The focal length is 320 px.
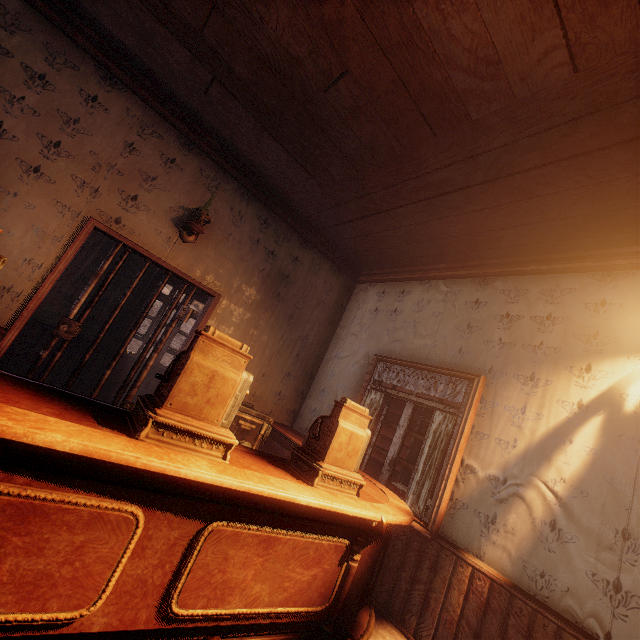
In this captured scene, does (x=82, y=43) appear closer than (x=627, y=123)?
No

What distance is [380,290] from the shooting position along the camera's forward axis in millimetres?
5348

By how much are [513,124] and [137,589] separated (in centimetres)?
363

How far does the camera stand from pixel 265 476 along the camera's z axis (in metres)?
1.79

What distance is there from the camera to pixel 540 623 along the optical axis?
227 centimetres

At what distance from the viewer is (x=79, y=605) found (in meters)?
1.24

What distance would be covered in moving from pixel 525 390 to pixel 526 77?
2.56 metres

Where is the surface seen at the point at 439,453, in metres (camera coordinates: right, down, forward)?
(1.24, 1.39, 3.33)

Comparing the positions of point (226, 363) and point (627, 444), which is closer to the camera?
point (226, 363)

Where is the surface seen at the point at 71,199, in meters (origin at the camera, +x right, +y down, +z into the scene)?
(-2.65, -1.28, 3.41)

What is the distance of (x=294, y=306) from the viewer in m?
5.14

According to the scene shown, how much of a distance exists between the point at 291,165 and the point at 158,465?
368 cm

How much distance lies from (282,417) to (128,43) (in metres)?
4.97

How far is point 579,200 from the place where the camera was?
9.08ft

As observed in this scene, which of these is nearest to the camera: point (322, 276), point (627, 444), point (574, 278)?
point (627, 444)

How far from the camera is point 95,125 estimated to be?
3.49m

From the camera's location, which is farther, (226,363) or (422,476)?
(422,476)

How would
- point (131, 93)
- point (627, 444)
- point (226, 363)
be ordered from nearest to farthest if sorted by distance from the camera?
point (226, 363)
point (627, 444)
point (131, 93)

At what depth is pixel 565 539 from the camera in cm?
242

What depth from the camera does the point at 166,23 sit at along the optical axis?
9.55 feet

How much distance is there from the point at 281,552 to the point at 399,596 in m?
1.99

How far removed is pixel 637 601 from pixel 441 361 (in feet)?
7.62

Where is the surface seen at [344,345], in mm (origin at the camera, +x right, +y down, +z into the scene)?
(407, 424, 5320)
